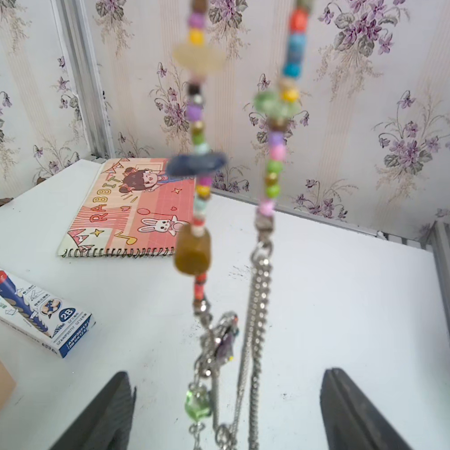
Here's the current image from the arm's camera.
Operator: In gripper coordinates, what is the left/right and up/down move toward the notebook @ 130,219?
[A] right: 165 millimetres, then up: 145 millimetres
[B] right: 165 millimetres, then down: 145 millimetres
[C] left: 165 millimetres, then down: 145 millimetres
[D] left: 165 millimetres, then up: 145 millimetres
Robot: [C] left: 165 millimetres, then down: 145 millimetres
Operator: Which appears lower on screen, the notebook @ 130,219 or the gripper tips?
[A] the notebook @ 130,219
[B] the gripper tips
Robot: [B] the gripper tips
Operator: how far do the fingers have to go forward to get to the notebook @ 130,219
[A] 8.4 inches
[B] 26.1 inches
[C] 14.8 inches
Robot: [C] 14.8 inches
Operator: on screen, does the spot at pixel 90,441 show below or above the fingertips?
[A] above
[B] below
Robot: [B] below
